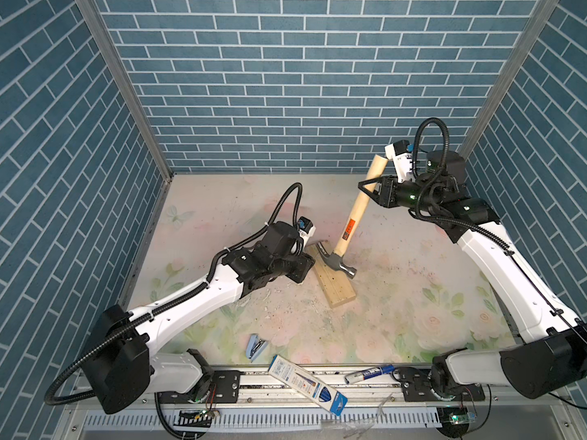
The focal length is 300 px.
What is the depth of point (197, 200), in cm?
115.5
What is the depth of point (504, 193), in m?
0.969
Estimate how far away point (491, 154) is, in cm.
102.9
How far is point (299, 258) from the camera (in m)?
0.709
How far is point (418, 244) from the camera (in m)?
1.025
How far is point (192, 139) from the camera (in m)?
1.137
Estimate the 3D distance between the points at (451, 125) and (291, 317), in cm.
87.9
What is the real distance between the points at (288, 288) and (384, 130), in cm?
66.1
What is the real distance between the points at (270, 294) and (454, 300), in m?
0.557
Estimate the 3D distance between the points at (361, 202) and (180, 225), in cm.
68.0
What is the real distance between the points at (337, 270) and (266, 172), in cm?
61.5
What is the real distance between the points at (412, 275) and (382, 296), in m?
0.128
